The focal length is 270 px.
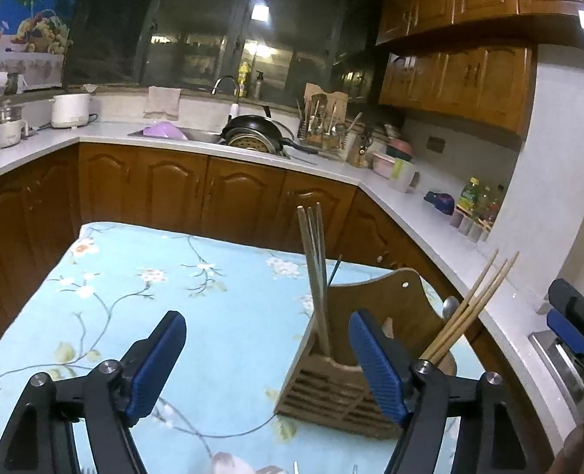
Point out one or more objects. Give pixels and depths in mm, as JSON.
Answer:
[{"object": "wooden utensil holder", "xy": [347, 375], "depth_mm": 200}, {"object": "white counter", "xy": [429, 228], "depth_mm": 872}, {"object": "floral blue tablecloth", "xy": [174, 288], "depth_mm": 378}]

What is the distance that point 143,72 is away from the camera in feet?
4.604

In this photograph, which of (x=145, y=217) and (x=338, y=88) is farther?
(x=338, y=88)

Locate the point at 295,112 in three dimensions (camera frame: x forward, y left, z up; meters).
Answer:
(1.508, -0.034, 0.758)

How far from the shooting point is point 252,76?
59.22 inches

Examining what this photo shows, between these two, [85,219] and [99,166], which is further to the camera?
[85,219]

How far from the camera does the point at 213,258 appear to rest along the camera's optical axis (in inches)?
18.56

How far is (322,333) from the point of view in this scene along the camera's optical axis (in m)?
0.198

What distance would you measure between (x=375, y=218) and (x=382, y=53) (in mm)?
1405

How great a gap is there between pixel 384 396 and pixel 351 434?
9.67 inches

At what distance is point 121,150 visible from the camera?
1.020m

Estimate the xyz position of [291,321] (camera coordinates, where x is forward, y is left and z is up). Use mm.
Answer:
(387, -1, -127)

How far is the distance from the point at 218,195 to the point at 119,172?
51.2cm

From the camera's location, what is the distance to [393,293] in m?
0.235

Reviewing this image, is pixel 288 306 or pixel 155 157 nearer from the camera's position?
pixel 288 306

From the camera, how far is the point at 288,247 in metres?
1.385

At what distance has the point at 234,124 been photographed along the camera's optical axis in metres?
1.210

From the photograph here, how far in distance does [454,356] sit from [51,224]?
1.504 metres
